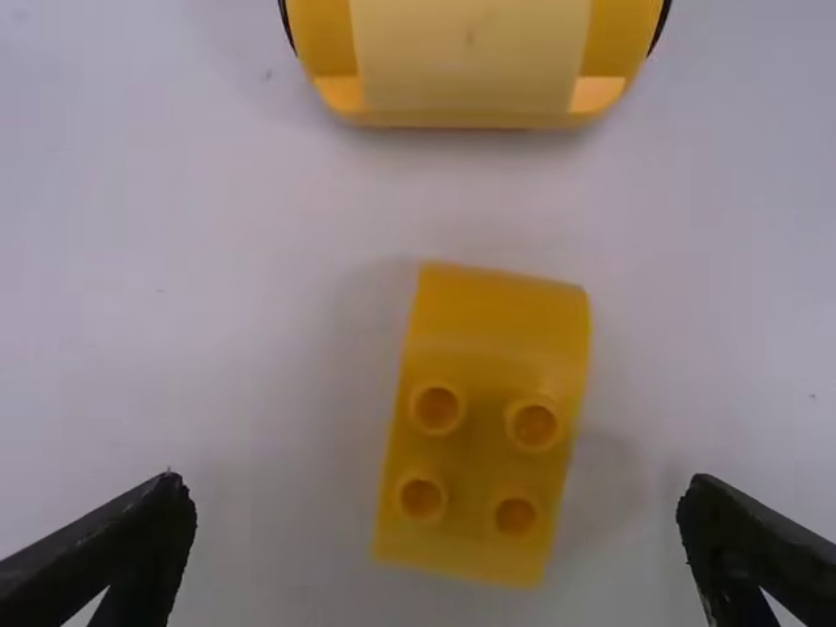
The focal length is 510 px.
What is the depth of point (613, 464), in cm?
10.6
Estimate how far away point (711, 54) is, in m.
0.097
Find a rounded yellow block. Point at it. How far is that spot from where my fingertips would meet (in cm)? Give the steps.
Where the fingertips would meet: at (431, 503), depth ≈ 9.5 cm
Rounded yellow block: at (468, 64), depth ≈ 7.3 cm
Ahead = object depth - fingertip depth = 7.3 - 9.5 = -2.2 cm
Right of the fingertips ≈ 0.5 cm
Down from the fingertips ≈ -7.1 cm
Distance = √(ahead² + right² + down²) = √((-2.2)² + 0.5² + (-7.1)²) = 7.4 cm
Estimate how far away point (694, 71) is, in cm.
9.7
